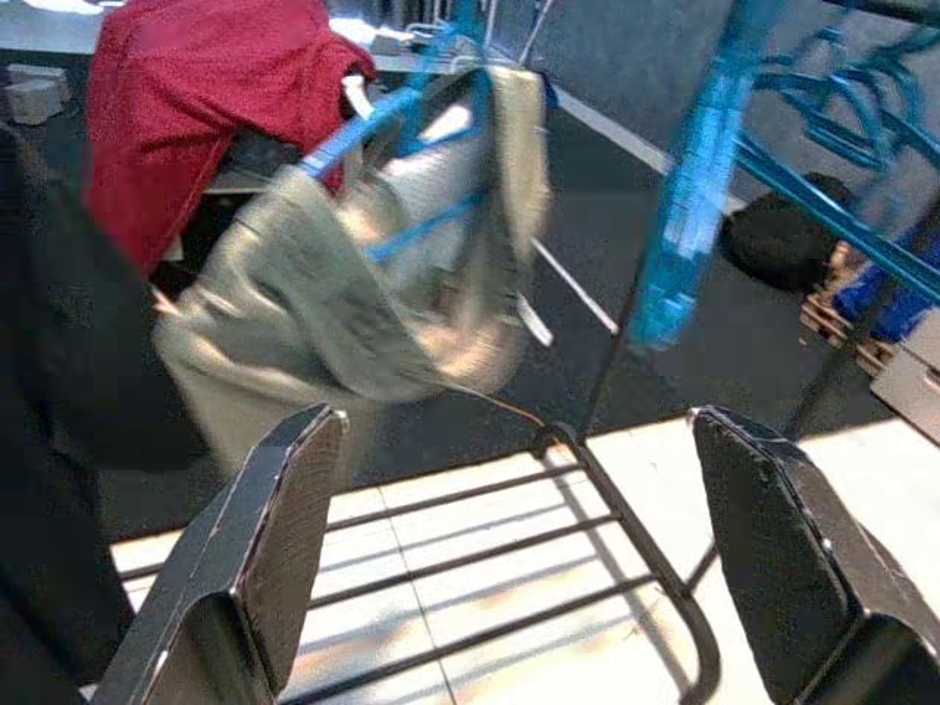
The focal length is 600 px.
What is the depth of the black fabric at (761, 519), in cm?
8.4
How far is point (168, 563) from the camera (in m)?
0.07
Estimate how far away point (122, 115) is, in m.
1.15
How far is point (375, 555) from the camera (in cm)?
95.3
